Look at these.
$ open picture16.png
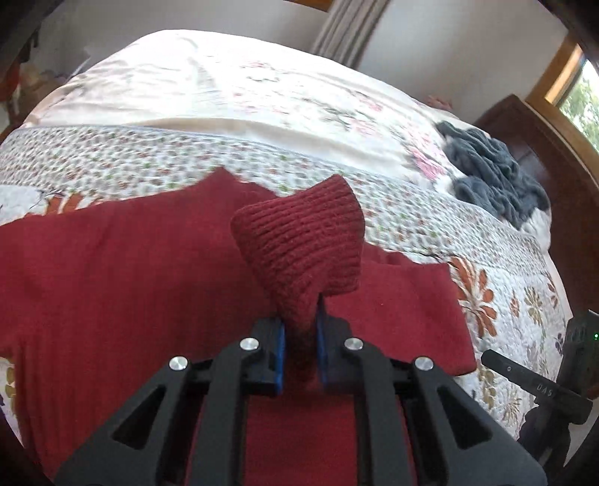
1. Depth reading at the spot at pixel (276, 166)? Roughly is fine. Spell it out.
Thirteen inches
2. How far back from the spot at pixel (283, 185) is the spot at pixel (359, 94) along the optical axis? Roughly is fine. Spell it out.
Thirteen inches
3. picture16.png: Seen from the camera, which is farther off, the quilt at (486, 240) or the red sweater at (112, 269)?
The quilt
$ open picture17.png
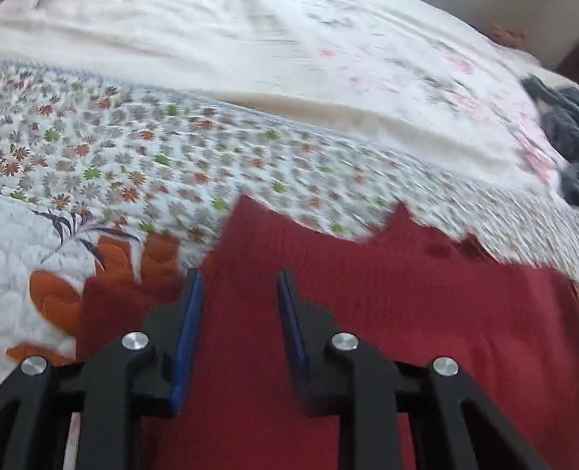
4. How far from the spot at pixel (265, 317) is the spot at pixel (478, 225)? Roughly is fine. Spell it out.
Twelve inches
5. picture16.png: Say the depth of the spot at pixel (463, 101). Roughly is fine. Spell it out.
Forty-eight inches
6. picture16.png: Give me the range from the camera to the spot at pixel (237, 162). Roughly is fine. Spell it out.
Eleven inches
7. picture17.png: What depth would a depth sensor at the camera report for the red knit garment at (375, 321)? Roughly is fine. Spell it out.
Nine inches
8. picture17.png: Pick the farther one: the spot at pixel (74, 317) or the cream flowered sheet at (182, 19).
The cream flowered sheet at (182, 19)
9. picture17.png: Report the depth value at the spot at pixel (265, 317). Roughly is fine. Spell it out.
Seven inches
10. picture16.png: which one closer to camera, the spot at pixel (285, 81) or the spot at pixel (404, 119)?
The spot at pixel (285, 81)
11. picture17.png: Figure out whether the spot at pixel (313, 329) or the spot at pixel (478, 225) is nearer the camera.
The spot at pixel (313, 329)
